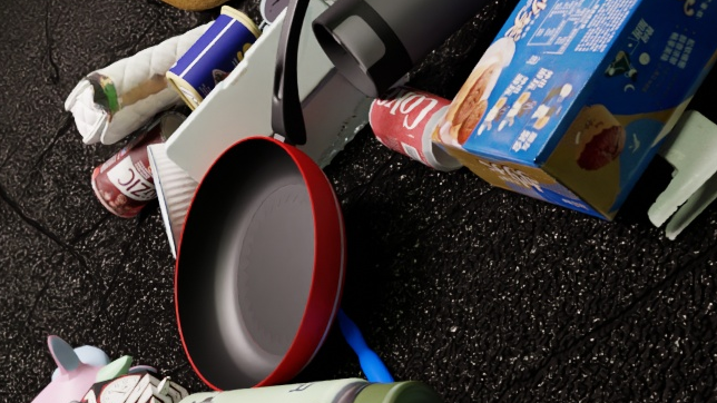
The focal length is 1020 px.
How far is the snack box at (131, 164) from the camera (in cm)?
115.7
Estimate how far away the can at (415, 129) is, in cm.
81.9
